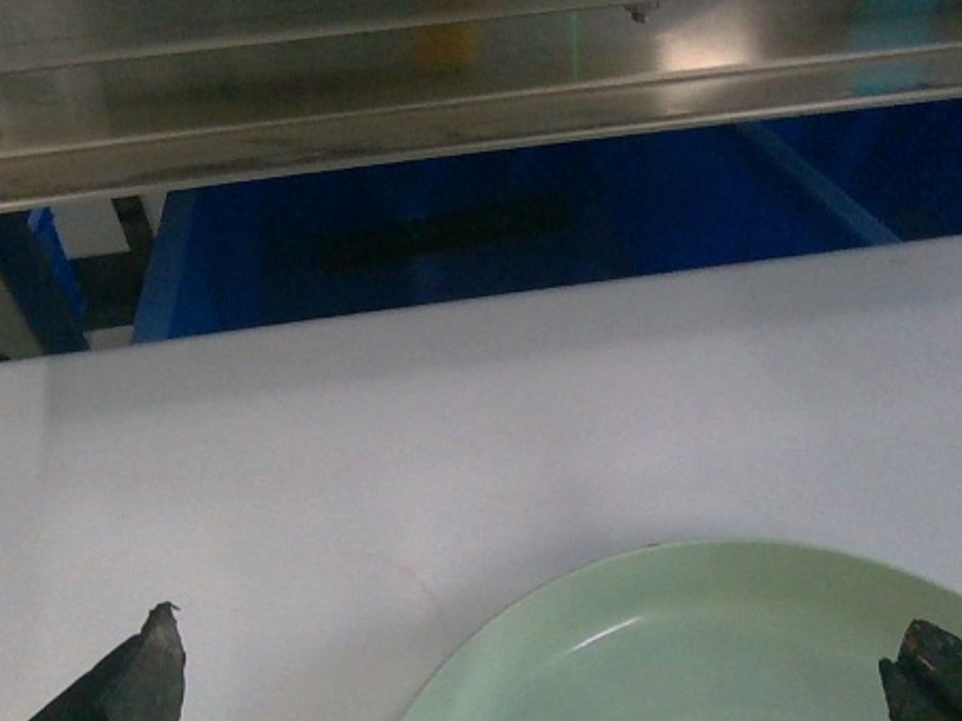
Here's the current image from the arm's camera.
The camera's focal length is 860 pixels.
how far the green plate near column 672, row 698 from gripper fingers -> About 113 mm
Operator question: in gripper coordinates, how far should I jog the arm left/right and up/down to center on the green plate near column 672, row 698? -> 43 mm to the right and 76 mm down
